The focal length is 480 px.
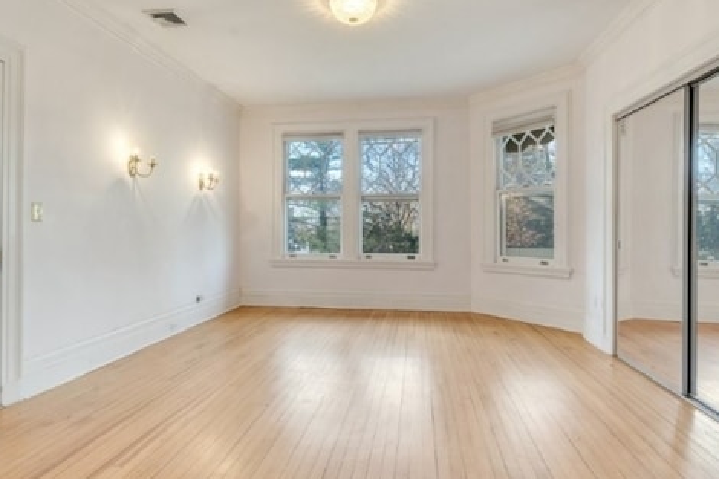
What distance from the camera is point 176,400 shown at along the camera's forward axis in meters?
3.06

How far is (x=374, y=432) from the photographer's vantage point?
8.60 ft

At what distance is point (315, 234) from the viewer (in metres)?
6.51

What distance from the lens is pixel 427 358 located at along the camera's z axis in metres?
4.05

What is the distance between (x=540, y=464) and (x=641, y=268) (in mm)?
2200

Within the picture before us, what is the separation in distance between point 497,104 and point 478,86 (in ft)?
1.14

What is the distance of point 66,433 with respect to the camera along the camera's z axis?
255 centimetres

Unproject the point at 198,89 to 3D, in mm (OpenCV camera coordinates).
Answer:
(-1809, -1680, 5235)

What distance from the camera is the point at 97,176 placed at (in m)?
3.66

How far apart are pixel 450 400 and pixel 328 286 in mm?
3495

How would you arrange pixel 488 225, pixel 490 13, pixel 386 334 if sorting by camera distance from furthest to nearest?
pixel 488 225 → pixel 386 334 → pixel 490 13

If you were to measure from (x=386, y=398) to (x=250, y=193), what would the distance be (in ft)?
13.6

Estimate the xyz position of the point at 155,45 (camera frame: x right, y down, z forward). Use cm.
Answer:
(-186, -177, 424)

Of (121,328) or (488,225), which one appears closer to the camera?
(121,328)

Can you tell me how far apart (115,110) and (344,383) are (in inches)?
113

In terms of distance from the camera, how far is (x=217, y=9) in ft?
11.7

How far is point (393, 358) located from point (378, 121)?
3.36 m

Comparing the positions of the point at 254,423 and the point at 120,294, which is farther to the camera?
the point at 120,294

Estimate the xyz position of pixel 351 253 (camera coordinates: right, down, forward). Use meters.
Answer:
(-0.12, 0.18, 6.37)

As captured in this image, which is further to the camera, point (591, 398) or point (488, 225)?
point (488, 225)

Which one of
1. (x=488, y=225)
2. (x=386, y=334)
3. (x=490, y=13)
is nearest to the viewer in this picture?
(x=490, y=13)

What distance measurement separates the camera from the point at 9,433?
2.54 meters

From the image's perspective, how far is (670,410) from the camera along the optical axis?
298 cm
